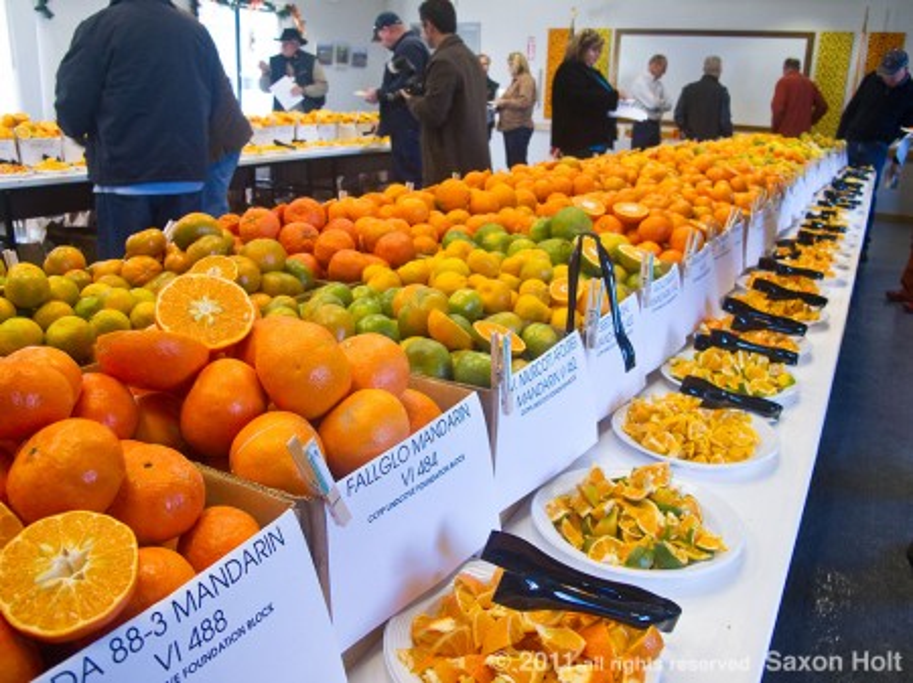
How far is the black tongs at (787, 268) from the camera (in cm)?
229.7
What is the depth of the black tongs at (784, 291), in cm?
209.8
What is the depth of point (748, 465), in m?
1.341
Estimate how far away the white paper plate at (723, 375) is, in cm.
159.6
